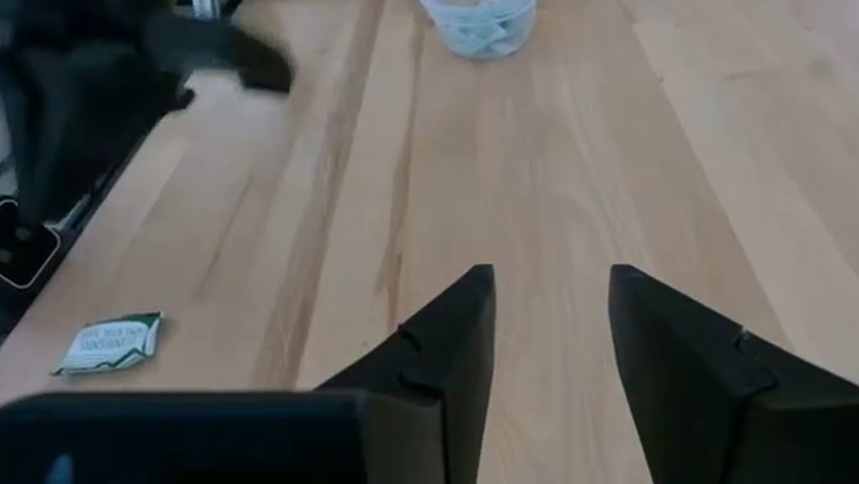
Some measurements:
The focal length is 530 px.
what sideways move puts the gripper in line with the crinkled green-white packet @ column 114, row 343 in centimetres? Left by 21.6 cm.
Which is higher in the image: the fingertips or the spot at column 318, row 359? The fingertips.
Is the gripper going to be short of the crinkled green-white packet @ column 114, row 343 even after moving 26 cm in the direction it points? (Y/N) N.
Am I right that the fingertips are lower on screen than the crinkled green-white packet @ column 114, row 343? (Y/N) N.
